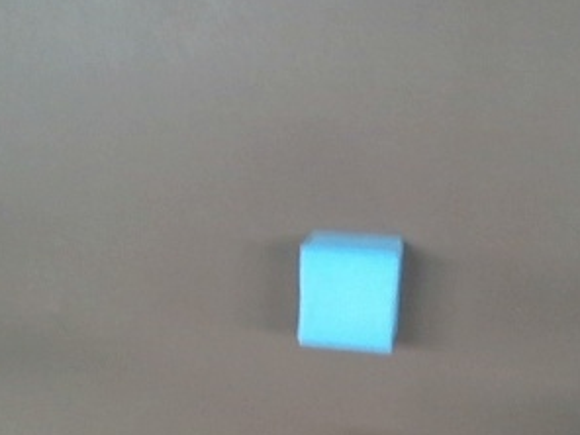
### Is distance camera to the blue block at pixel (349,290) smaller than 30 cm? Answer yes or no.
No

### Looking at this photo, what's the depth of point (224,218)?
Somewhere near 53.5 cm.

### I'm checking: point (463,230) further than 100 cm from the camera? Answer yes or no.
No

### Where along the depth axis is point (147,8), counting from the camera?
Somewhere near 52.2 cm.

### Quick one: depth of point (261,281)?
Looks like 53.7 cm.

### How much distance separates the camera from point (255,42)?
I'd say 51.3 cm.

